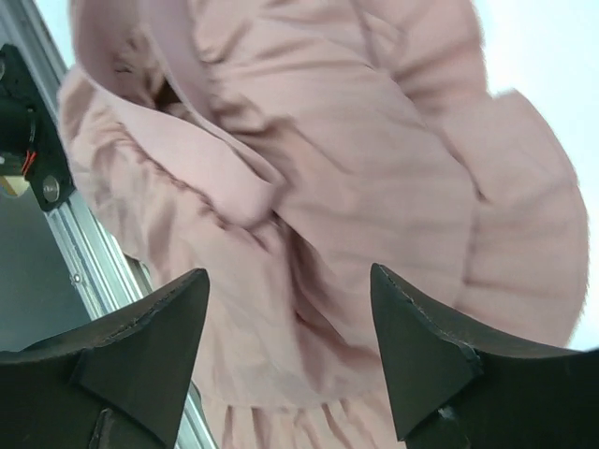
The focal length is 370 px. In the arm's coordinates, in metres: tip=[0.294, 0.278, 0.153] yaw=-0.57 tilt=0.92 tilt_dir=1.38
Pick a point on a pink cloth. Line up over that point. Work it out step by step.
Pink cloth: at (356, 168)
Spot straight below the gripper: (347, 254)
Error right in the picture ≈ 0.009 m
Error up in the picture ≈ 0.047 m
Picture right, in the arm's axes = (cos(yaw), sin(yaw)) = (cos(-0.57), sin(-0.57)) = (0.842, -0.540)
Picture up, in the arm's axes = (-sin(yaw), cos(yaw)) = (0.540, 0.842)
Move = error right × picture right + error up × picture up = 0.009 × (0.842, -0.540) + 0.047 × (0.540, 0.842) = (0.033, 0.035) m
New position = tip + move = (0.294, 0.278) + (0.033, 0.035) = (0.327, 0.313) m
Distance to move = √(0.033² + 0.035²) = 0.048 m
Lined up already (within 0.02 m)? 0.048 ≥ 0.02, so no
